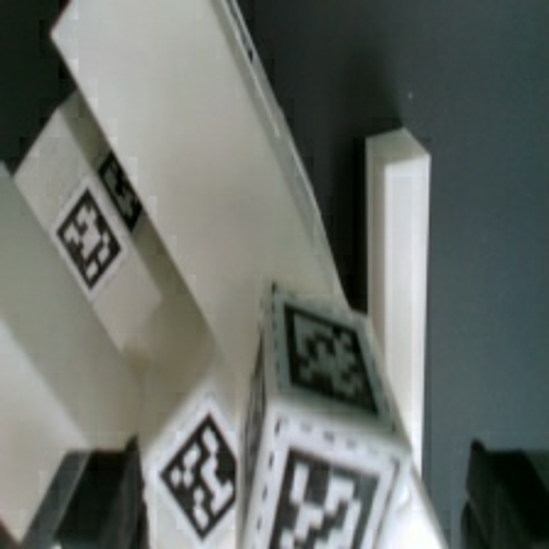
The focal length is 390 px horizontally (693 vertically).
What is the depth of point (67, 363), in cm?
11.3
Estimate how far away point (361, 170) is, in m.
0.204
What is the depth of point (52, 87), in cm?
18.1
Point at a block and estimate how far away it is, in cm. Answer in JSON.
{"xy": [398, 167], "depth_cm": 17.3}
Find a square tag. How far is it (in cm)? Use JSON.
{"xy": [199, 476], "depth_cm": 11.7}
